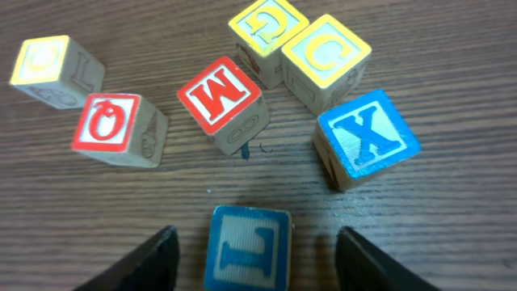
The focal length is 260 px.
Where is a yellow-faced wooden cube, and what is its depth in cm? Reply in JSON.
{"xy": [270, 21], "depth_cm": 12.4}
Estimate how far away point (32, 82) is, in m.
0.139
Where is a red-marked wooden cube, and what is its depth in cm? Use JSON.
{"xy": [221, 98], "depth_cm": 11.5}
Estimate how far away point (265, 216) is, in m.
0.097
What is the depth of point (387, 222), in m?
0.119
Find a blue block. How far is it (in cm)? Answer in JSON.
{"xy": [248, 257], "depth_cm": 9.3}
